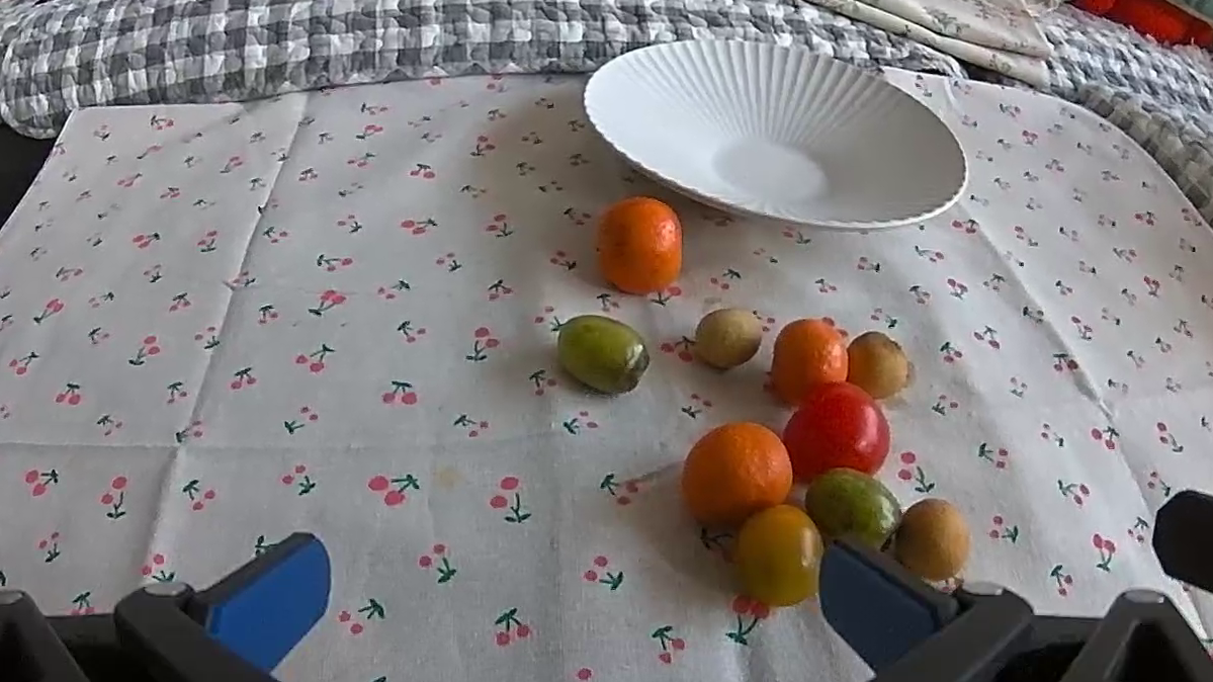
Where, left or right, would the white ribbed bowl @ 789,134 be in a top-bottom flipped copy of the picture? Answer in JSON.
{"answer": "right"}
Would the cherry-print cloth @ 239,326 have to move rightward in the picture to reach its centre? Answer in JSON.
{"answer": "yes"}
